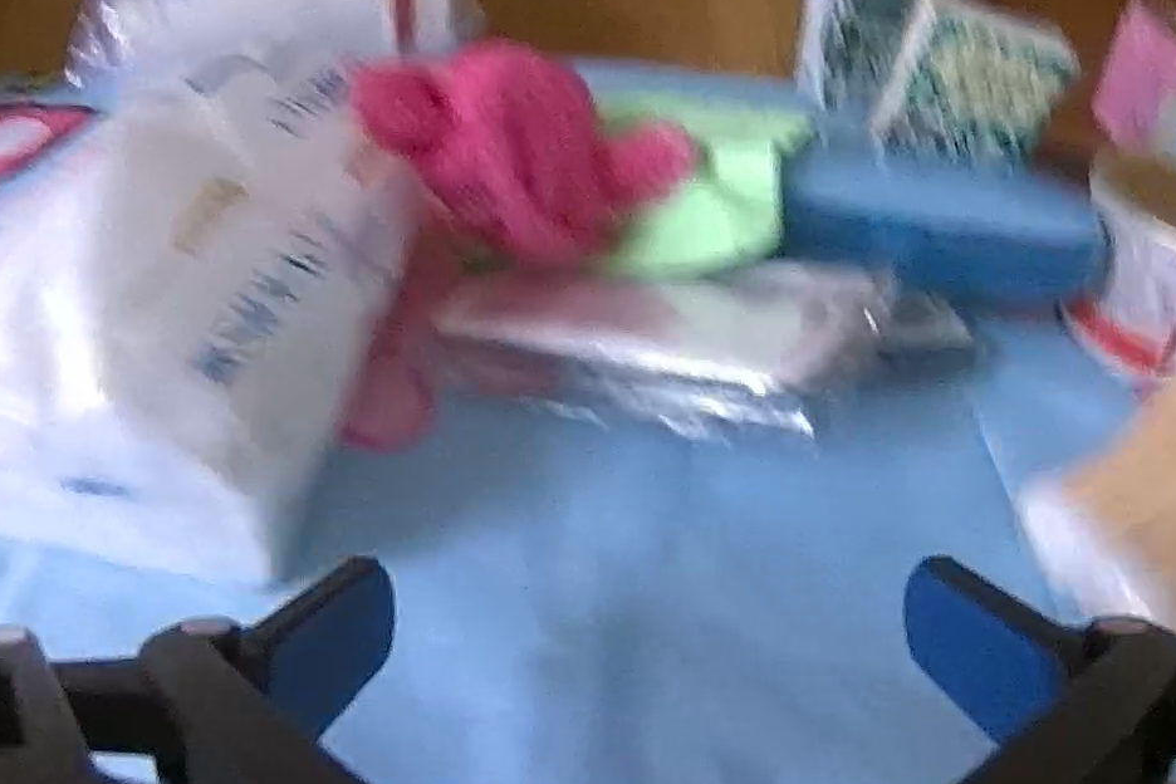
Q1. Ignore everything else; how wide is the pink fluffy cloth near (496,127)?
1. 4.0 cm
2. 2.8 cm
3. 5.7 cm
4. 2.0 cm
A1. 3

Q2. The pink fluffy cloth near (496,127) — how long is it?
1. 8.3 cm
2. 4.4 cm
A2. 1

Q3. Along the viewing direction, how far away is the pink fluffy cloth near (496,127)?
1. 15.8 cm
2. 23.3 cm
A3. 2

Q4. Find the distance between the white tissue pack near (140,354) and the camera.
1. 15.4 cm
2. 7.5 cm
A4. 1

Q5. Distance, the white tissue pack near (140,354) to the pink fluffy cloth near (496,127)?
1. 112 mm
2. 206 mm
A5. 1

